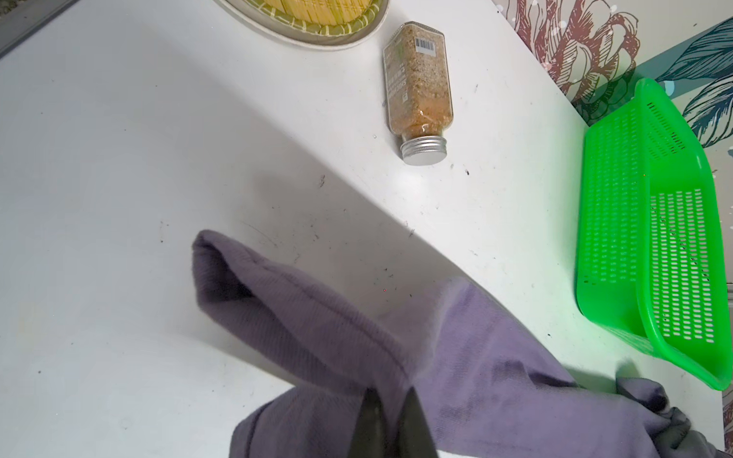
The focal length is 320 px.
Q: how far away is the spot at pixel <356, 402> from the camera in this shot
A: 10.6cm
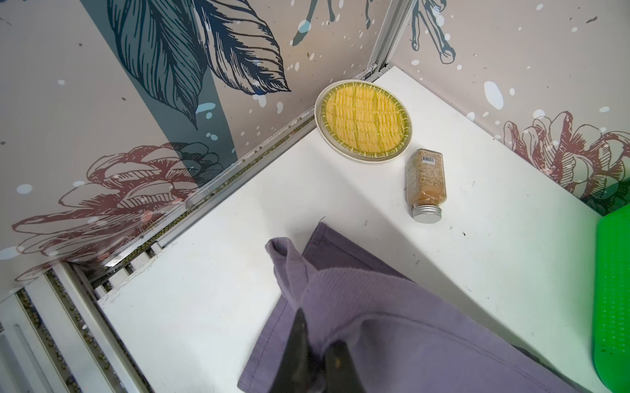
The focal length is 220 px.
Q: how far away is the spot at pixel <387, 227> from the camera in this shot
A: 37.1cm
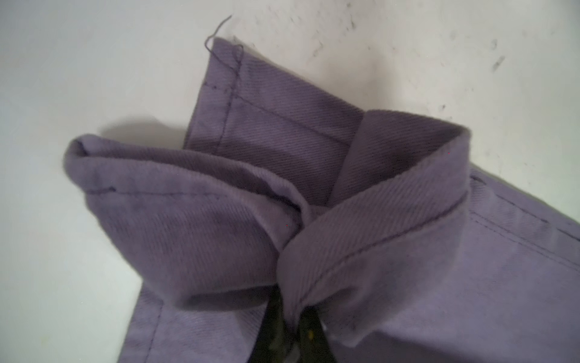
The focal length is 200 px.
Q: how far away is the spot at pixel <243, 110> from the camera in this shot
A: 9.9cm
